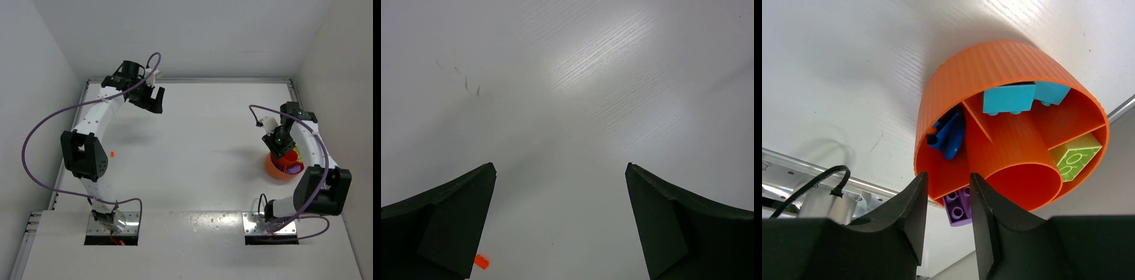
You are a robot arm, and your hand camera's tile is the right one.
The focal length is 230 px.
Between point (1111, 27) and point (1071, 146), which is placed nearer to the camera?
point (1071, 146)

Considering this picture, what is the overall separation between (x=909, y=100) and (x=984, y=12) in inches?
4.32

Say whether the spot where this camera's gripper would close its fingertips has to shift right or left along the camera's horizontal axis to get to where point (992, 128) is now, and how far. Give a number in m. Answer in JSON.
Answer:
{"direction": "right", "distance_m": 0.032}

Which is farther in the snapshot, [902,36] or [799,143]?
[799,143]

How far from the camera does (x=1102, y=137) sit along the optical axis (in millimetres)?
171

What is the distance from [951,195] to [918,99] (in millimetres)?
105

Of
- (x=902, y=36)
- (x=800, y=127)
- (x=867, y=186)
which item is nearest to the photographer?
(x=902, y=36)

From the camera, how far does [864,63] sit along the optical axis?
0.21 m

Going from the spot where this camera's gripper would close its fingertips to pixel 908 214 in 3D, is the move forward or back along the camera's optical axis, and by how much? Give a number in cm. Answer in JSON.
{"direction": "back", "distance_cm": 6.9}

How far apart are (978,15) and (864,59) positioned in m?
0.11

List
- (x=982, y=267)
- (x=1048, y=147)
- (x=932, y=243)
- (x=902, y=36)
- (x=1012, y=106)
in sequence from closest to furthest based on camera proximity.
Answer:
(x=982, y=267)
(x=1012, y=106)
(x=1048, y=147)
(x=902, y=36)
(x=932, y=243)

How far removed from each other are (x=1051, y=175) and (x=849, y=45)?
0.657 feet

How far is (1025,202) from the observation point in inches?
7.30

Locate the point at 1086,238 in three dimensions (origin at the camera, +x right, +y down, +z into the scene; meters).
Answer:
(0.019, 0.014, 0.032)

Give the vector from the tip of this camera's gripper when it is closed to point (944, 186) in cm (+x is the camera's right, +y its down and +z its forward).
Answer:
(-0.4, 1.7, 5.3)

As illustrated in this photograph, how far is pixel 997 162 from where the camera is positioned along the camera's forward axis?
0.15 meters

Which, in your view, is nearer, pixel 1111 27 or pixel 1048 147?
pixel 1048 147

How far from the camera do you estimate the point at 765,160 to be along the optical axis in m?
0.28

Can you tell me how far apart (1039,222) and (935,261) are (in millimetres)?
499

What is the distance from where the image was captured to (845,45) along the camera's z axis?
200 mm

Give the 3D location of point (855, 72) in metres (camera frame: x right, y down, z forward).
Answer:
(-0.092, -0.067, 0.217)

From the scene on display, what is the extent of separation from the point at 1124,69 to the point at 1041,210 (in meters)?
0.24

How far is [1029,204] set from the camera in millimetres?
183

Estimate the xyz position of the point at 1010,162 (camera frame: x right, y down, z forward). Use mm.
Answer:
(37, 12, 145)

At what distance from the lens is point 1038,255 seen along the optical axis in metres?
0.04

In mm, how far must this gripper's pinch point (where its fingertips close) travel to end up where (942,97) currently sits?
52

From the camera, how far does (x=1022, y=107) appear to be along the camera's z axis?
5.91 inches
